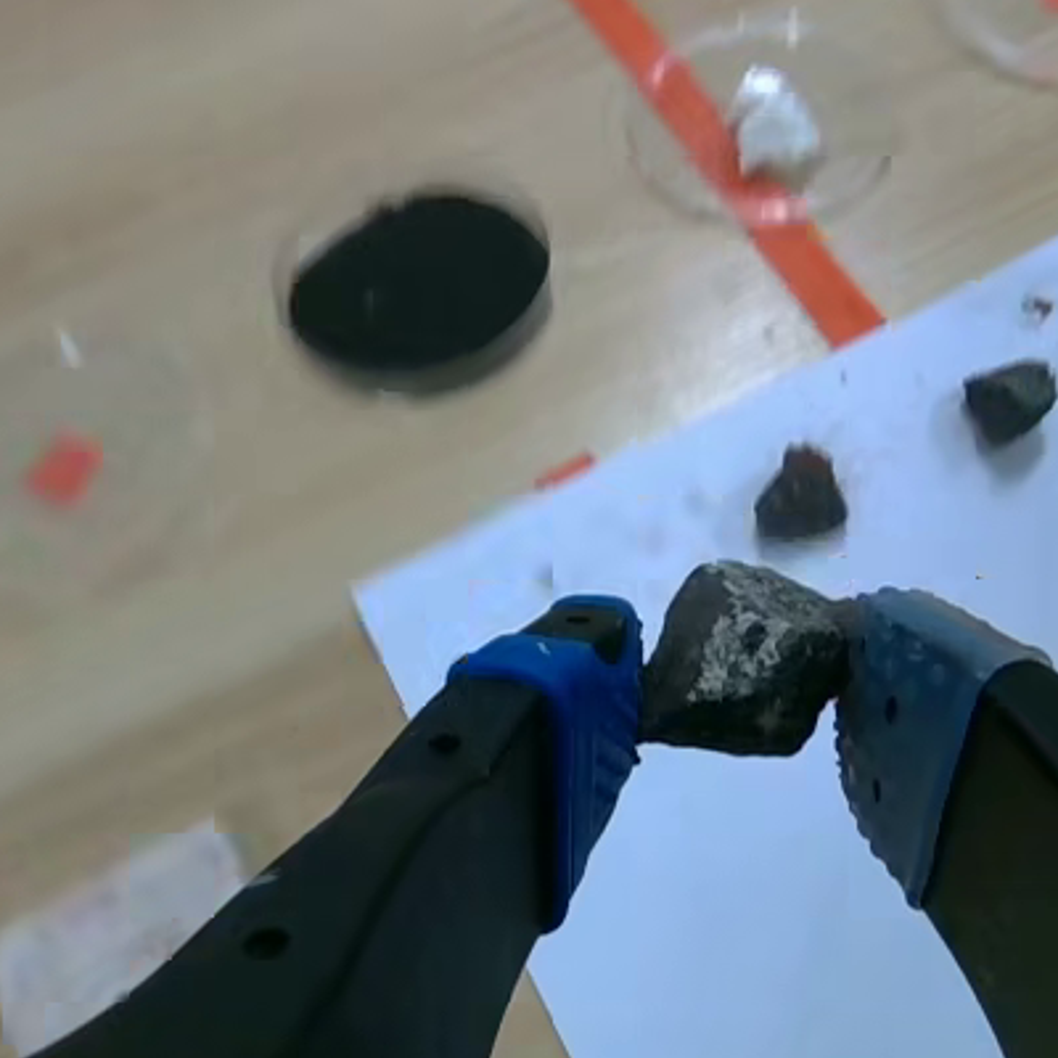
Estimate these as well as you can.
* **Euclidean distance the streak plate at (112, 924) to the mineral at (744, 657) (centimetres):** 19.6
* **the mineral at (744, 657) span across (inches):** 1.0
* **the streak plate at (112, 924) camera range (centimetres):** 24.6
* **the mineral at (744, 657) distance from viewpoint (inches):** 4.9
